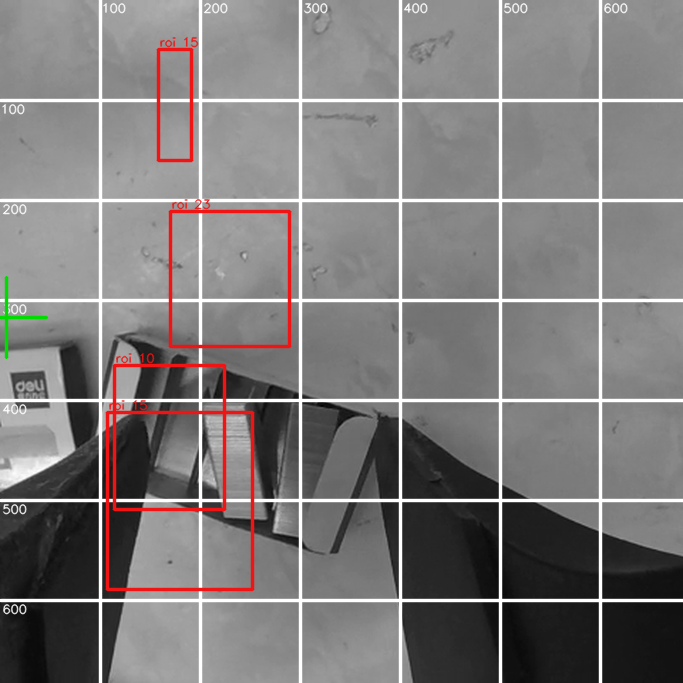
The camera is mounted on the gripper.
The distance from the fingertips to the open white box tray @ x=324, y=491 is 2.4cm.
